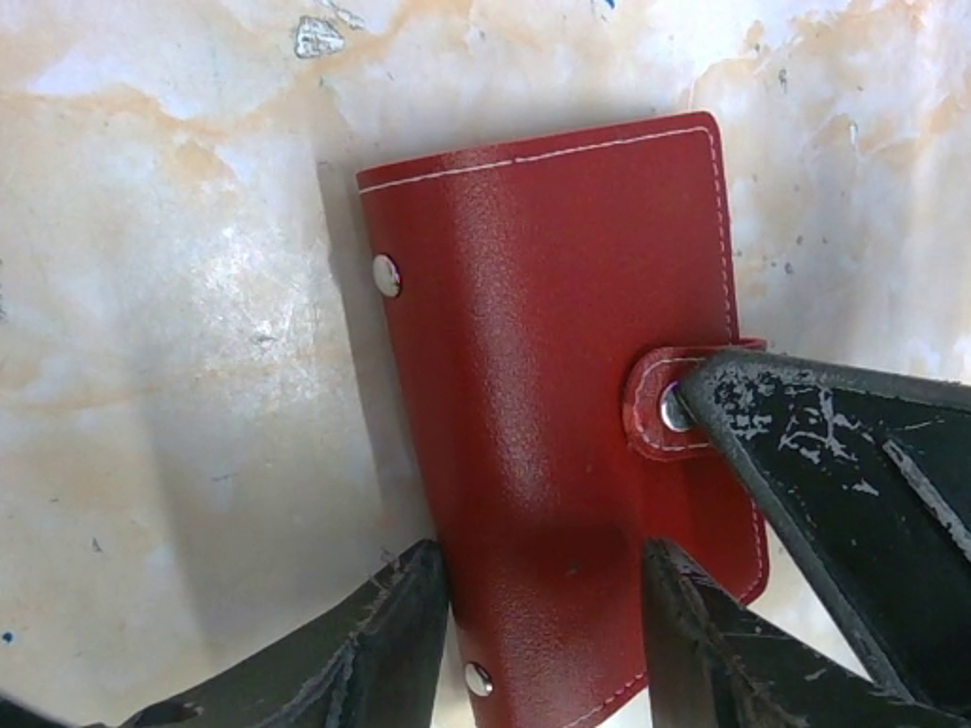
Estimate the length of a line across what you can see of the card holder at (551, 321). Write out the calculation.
Actual span ≈ 10.6 cm
Edges: (533, 139), (642, 686)
Span in pixels = √((642 − 533)² + (686 − 139)²) = 558 px
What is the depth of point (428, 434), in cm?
13.8
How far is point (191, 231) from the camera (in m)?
0.118
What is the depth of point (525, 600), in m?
0.145
